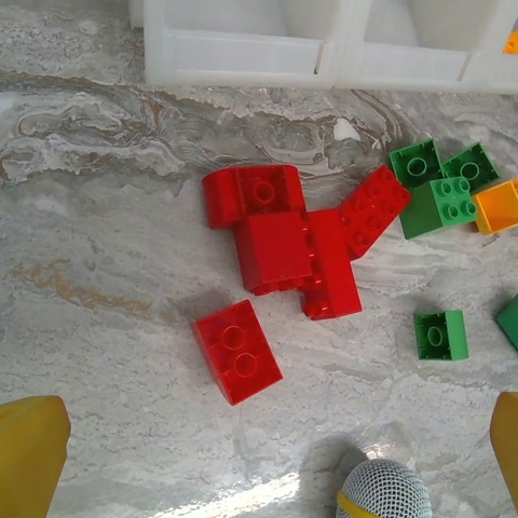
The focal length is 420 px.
Operator: Packing a shelf left to right in the order shown in the photo, does the orange lego seen at (515, 202) go in before or after the red lego seen at (234, 345)?
Robot: After.
Operator: Which has less clearance from the photo's top edge, the red lego seen at (234, 345) or the orange lego seen at (515, 202)?
Robot: The orange lego.
Operator: Approaching the orange lego seen at (515, 202) to sweep it apart from the red lego seen at (234, 345): come at it from the left or right, in camera terms?
Robot: Left.
Operator: If y counts upward from the bottom of the image, does max(y of the orange lego seen at (515, 202), y of the red lego seen at (234, 345)) equal the y of the orange lego seen at (515, 202)?
Robot: Yes.
